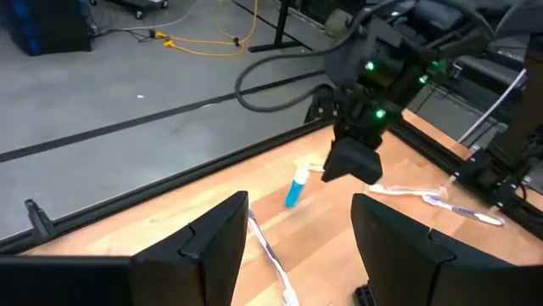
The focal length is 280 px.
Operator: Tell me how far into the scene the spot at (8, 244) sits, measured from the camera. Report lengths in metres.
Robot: 0.386 m.
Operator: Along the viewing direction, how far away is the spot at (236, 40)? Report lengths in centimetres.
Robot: 309.9 cm.
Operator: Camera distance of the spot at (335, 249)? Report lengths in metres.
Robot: 0.496 m.
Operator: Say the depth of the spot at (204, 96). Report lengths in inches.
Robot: 88.5 in.
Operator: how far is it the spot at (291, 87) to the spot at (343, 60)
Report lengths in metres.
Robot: 2.353 m.
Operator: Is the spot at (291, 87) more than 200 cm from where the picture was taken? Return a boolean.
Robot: True
